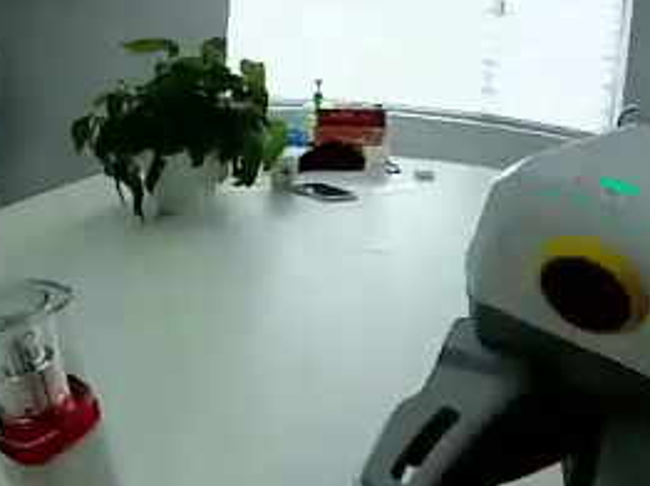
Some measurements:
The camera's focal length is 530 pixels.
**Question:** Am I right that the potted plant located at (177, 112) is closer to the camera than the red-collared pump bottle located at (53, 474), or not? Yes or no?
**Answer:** no

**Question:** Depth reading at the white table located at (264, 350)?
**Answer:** 18.1 inches

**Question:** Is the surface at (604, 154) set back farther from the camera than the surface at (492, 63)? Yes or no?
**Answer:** no

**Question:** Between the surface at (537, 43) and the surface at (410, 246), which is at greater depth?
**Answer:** the surface at (537, 43)

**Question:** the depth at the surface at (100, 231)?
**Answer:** 34.0 inches

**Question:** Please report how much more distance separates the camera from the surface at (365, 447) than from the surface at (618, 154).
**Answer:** 8.6 inches

